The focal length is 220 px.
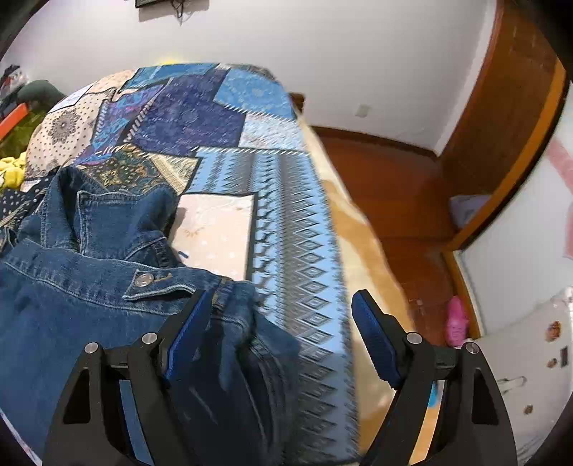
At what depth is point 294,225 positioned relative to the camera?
9.00 inches

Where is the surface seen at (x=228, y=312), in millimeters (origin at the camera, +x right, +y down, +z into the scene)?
(-34, 50, 138)

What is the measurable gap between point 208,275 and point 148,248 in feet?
0.228

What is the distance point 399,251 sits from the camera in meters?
0.922

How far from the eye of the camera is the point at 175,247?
0.200 meters

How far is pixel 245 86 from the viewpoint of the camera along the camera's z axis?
0.469 meters

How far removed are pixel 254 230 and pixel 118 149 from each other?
0.290m

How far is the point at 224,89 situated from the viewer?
0.431m

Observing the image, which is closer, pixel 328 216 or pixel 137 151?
pixel 328 216

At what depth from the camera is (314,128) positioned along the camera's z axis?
4.546ft

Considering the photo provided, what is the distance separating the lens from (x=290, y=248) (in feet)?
0.688

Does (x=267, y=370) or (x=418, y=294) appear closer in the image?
(x=267, y=370)

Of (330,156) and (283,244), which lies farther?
(330,156)

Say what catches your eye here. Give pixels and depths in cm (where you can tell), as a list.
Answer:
- blue denim jacket [82,287]
- patchwork bed cover [287,215]: 23.7 cm
- wooden floor [394,186]: 121.2 cm

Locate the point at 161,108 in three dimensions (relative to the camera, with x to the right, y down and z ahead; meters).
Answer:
(-0.234, -0.254, 0.337)

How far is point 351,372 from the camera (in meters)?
0.143

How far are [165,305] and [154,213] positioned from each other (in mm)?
97

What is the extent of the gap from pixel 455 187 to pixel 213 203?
1803mm
